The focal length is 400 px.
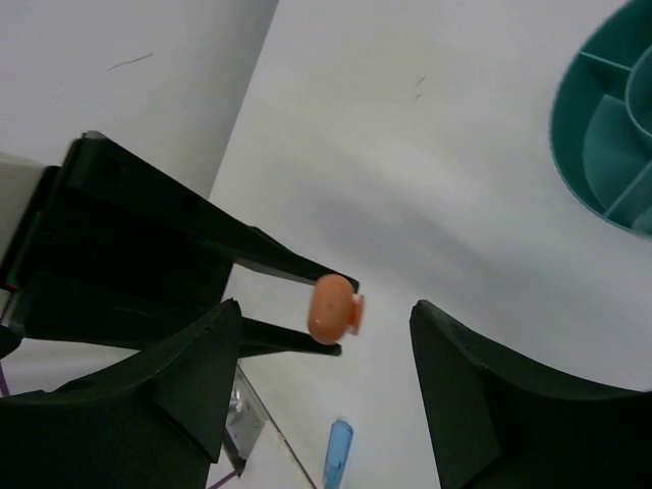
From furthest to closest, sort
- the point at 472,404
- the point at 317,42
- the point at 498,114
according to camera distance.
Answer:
the point at 317,42 > the point at 498,114 > the point at 472,404

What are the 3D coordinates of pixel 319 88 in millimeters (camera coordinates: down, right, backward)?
(-224, -19, -554)

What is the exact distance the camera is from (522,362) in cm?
8.7

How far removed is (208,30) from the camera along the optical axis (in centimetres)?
68.3

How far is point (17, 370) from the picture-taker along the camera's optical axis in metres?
0.720

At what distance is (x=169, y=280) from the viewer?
0.189 meters

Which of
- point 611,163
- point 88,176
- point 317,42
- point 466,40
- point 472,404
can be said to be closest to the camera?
point 472,404

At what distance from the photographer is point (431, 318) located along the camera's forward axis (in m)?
0.121

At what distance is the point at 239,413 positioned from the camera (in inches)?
23.51

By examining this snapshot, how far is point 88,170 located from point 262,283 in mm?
474

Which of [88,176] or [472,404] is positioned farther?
[88,176]

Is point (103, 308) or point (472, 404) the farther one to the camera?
point (103, 308)

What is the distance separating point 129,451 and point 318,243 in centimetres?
46.6

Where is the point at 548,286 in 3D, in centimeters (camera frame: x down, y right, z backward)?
(3.1, 17.8, -32.9)

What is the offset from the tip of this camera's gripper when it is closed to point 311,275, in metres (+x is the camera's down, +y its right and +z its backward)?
(-0.010, -0.007, -0.031)

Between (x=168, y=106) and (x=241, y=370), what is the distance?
478 millimetres

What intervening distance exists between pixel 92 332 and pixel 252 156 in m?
0.547

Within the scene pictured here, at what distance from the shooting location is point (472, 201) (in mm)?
383

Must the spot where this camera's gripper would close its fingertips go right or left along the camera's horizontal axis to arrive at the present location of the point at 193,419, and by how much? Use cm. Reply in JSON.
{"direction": "left", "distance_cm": 3.1}

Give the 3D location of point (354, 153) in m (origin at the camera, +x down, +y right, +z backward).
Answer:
(-0.119, 0.026, -0.497)

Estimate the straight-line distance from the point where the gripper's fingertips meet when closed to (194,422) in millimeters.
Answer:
65

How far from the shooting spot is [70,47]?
589 mm

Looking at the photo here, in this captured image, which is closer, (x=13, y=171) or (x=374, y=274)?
(x=13, y=171)

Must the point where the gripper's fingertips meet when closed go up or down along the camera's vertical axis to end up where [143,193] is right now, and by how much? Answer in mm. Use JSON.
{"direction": "up", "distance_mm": 44}

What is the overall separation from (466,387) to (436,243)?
327mm

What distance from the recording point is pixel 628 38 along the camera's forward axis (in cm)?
24.0

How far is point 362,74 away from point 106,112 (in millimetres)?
443
